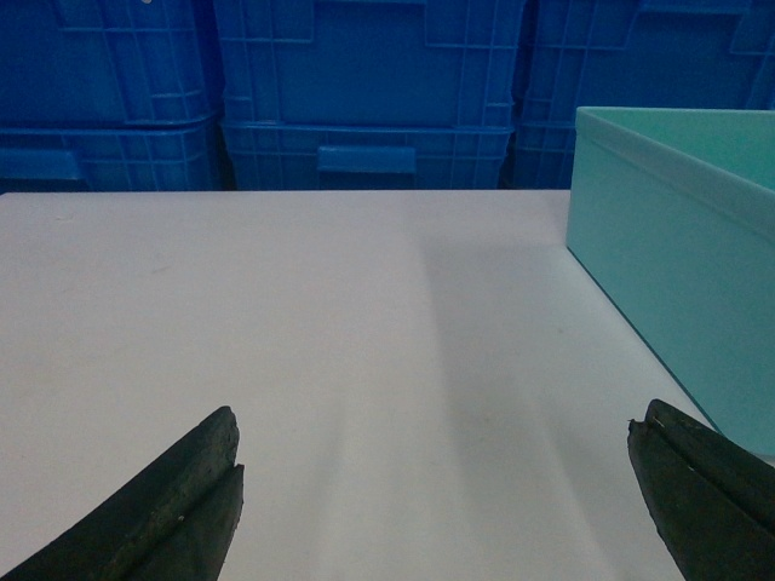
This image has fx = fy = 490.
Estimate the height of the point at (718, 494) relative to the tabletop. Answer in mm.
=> 96
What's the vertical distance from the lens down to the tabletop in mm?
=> 163
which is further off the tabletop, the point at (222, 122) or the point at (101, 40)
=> point at (101, 40)
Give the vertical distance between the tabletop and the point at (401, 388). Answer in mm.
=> 0
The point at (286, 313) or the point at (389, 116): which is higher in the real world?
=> point at (389, 116)
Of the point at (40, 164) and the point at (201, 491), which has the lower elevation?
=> point at (40, 164)
